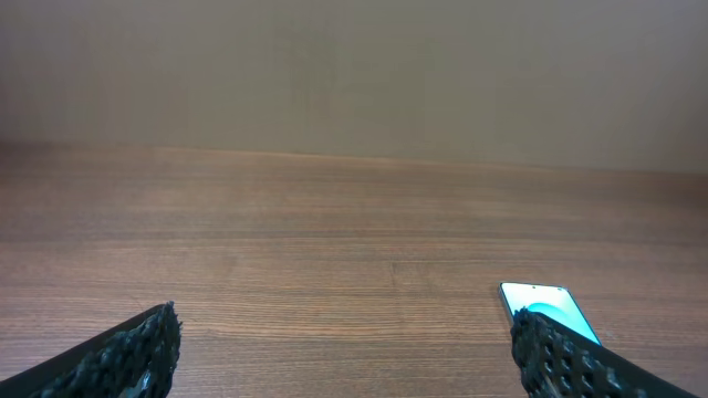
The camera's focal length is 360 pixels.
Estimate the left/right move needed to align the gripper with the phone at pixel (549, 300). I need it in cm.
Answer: About 18.5 centimetres to the right, I think.
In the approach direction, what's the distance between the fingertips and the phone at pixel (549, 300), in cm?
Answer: The phone at pixel (549, 300) is 19.2 centimetres ahead.
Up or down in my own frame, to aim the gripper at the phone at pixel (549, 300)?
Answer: Move down.
